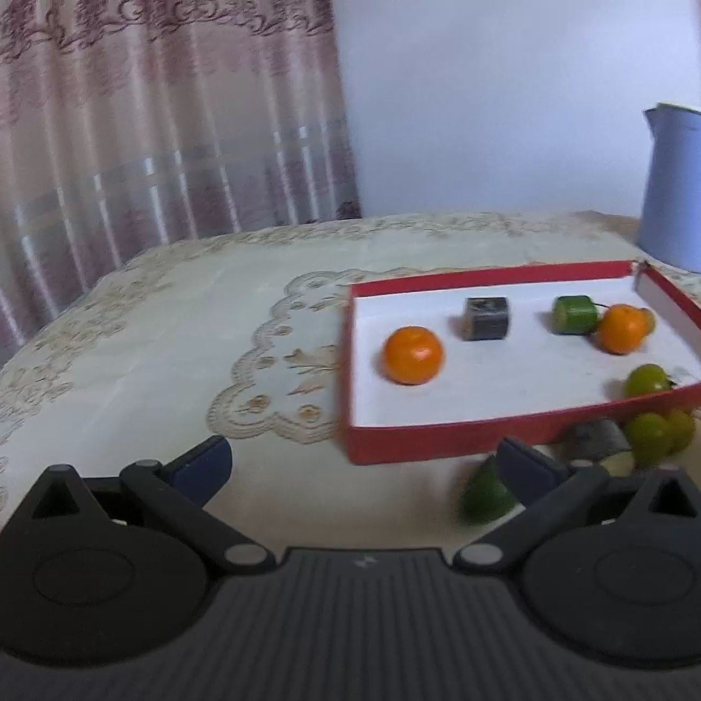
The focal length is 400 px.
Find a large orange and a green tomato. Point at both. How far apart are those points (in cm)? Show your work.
Large orange: at (413, 354), depth ≈ 27.4 cm
Green tomato: at (647, 432), depth ≈ 18.6 cm
Gap across the image ≈ 13.6 cm
Depth gap = 27.4 - 18.6 = 8.8 cm
Straight-line distance = √(gap across the image² + depth gap²) = √(13.6² + 8.8²) = 16.2 cm
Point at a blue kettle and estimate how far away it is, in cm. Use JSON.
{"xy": [689, 220], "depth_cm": 38.7}
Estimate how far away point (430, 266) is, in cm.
47.3
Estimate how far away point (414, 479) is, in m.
0.221
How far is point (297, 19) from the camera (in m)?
0.943
